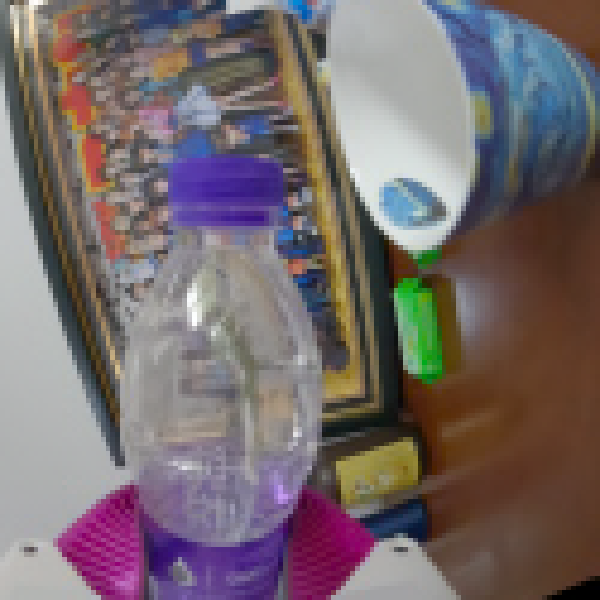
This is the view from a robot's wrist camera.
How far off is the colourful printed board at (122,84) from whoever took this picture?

Close to 35.6 cm.

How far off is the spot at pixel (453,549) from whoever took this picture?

Close to 36.3 cm.

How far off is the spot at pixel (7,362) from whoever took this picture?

Close to 43.5 cm.

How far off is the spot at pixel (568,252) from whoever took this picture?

Close to 18.3 cm.

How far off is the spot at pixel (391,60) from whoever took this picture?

Close to 13.9 cm.

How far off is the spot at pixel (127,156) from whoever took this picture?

Close to 37.6 cm.

